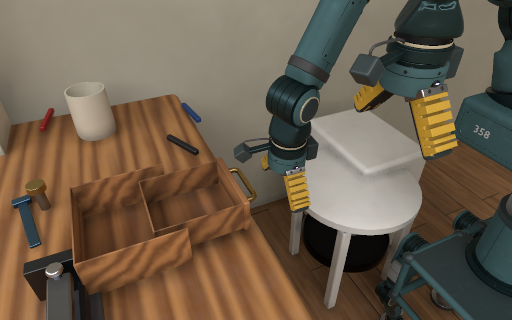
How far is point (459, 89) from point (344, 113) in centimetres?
90.9

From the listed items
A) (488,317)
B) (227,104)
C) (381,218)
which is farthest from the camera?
(227,104)

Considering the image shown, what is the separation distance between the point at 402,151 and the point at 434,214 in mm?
653

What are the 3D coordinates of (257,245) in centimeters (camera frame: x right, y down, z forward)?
(0.3, 16.4, 68.1)

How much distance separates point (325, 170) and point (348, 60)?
563 millimetres

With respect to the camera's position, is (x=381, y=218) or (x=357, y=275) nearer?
(x=381, y=218)

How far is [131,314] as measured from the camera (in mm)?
570

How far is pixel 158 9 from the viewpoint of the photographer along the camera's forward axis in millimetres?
1109

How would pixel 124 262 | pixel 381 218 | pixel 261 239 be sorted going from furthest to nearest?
pixel 381 218 → pixel 261 239 → pixel 124 262

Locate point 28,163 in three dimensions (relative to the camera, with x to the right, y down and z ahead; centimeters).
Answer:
(-57.4, 0.9, 89.3)

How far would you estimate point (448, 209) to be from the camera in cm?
179.5

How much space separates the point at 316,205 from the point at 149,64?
2.383ft

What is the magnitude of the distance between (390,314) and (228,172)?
86.5cm

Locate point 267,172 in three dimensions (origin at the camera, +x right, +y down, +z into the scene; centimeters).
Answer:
(5.6, 6.0, 171.2)

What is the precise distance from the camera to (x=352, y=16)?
52.6 centimetres

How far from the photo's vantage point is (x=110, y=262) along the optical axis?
56.8cm

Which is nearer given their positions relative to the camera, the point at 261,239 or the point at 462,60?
the point at 261,239

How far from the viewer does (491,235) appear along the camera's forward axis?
86.7 cm

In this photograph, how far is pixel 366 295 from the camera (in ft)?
4.63

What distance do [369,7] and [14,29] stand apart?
1245 mm

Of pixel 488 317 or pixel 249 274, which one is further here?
pixel 488 317

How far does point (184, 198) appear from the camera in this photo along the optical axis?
30.14 inches

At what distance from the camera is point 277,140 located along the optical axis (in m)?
0.60
